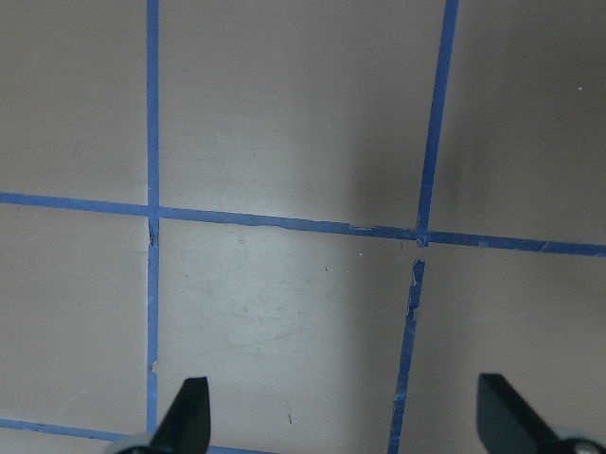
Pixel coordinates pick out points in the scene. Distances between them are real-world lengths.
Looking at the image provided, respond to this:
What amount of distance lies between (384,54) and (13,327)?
42.9 cm

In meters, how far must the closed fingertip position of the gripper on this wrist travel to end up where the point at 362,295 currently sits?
0.240

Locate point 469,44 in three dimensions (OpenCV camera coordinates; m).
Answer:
(0.130, -0.146, 0.348)

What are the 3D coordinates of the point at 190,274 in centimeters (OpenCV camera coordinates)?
(-10.5, 4.2, 40.4)

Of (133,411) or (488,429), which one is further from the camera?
(133,411)

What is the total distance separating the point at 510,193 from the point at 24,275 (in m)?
0.448

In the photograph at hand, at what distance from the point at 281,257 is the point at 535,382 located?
26.0cm

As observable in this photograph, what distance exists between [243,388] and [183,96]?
0.275m

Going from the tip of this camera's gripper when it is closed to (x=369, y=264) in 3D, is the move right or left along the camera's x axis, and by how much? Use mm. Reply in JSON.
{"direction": "right", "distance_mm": 45}

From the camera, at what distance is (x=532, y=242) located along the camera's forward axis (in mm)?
376

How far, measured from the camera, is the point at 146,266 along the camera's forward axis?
1.328ft

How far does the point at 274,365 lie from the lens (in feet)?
1.368

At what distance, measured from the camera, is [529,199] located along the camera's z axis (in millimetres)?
369

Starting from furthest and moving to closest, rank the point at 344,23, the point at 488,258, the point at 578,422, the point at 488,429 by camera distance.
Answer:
the point at 578,422
the point at 488,258
the point at 344,23
the point at 488,429

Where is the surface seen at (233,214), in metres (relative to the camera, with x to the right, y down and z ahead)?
(-0.064, -0.013, 0.389)

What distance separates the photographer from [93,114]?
379 mm

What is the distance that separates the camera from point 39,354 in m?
0.432

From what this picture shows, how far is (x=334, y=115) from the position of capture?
1.200ft

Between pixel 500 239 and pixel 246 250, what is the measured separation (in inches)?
8.72

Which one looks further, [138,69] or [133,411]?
[133,411]

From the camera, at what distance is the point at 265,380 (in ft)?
1.381

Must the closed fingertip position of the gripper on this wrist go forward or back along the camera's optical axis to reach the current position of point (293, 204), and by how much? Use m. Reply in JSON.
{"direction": "forward", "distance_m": 0.224}

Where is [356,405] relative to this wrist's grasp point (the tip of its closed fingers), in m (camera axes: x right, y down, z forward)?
(0.036, 0.112, 0.260)

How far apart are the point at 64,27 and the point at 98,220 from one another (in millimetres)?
165

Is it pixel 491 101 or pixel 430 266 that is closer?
pixel 491 101

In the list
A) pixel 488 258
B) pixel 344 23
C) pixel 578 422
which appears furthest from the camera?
pixel 578 422

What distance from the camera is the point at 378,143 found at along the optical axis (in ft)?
1.207
